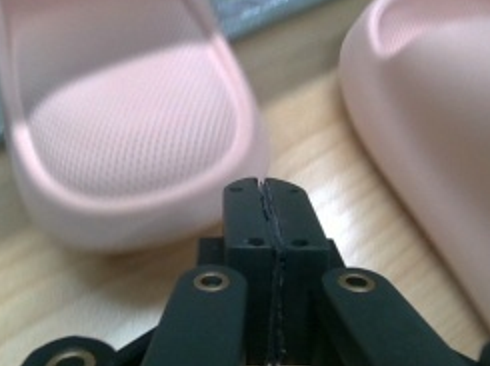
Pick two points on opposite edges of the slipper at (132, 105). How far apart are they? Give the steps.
True span ~ 8.2 cm
Opposite edges: (6, 124), (249, 88)
Span in the image = sqrt((249 - 6)**2 + (124 - 88)**2) = 246 px
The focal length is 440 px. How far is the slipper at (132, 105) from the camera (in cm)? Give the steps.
Distance = focal length * true span / span in the image = 440 * 8.2 / 246 = 14.7 cm
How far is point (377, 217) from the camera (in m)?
0.176
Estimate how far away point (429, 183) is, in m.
0.157
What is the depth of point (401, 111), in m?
0.162
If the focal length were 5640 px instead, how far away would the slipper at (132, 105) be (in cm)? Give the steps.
Distance = focal length * true span / span in the image = 5640 * 8.2 / 246 = 188.0 cm
